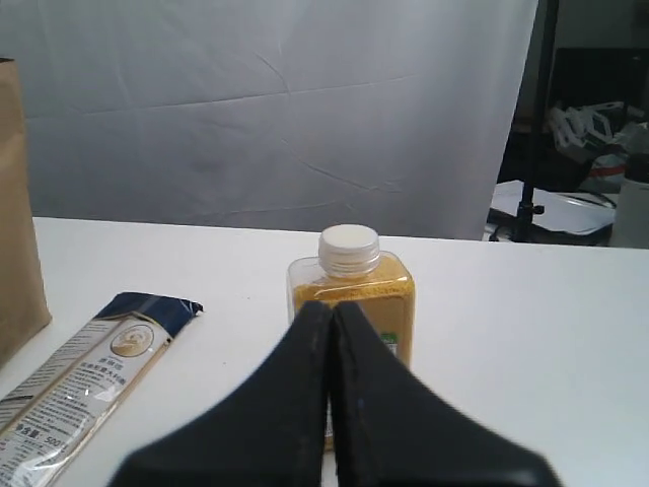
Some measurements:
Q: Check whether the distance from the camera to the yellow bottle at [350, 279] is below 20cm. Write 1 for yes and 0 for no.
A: 0
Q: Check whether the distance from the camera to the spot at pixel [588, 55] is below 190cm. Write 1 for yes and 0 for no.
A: 0
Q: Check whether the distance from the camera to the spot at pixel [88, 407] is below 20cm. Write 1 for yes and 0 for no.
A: 0
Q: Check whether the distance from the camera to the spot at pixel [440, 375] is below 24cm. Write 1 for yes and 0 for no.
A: 0
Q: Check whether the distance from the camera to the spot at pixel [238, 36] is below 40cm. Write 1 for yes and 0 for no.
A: 0
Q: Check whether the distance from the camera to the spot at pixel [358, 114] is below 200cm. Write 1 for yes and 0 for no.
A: 1
